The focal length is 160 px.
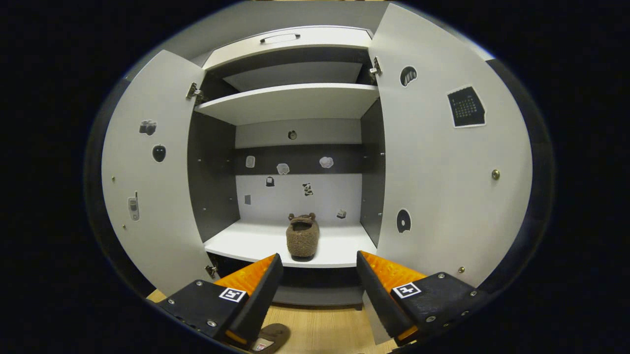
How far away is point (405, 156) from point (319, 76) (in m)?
0.55

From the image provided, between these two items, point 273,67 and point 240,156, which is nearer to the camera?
point 273,67

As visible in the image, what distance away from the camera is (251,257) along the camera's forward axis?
362 mm

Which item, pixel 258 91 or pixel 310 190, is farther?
pixel 310 190

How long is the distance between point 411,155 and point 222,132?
630mm

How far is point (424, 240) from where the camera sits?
0.15m

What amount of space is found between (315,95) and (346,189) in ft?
1.40

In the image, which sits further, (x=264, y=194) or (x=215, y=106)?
(x=264, y=194)

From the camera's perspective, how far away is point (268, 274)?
10.7 cm

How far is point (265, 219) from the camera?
666mm

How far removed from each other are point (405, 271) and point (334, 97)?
18.21 inches

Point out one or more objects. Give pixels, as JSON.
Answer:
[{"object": "shoe cabinet", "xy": [290, 49]}]

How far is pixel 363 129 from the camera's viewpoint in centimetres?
54.3

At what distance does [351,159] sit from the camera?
630mm

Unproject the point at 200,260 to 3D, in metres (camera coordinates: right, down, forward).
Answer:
(-0.365, 0.284, 0.331)

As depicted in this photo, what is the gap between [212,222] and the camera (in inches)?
18.00

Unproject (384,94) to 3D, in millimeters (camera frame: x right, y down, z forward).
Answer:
(146, -208, 259)

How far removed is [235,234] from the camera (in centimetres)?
49.7
